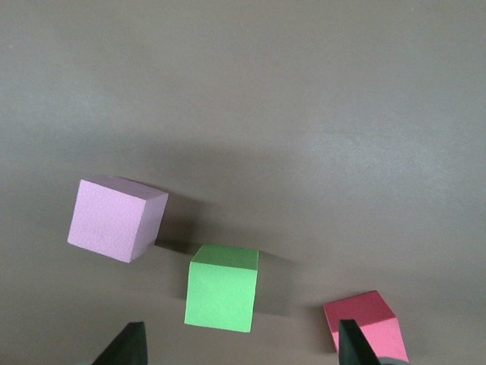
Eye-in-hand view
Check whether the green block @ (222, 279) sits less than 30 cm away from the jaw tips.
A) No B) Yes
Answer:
B) Yes
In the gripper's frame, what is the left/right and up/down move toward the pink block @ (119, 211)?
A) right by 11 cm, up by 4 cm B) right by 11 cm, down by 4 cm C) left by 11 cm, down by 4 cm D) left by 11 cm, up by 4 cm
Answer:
D) left by 11 cm, up by 4 cm
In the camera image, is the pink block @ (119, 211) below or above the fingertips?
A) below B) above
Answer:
B) above
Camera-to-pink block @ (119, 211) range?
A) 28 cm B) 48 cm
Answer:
A) 28 cm
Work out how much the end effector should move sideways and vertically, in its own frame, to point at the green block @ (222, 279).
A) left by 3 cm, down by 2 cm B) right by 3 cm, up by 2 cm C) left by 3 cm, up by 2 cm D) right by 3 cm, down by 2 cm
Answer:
A) left by 3 cm, down by 2 cm
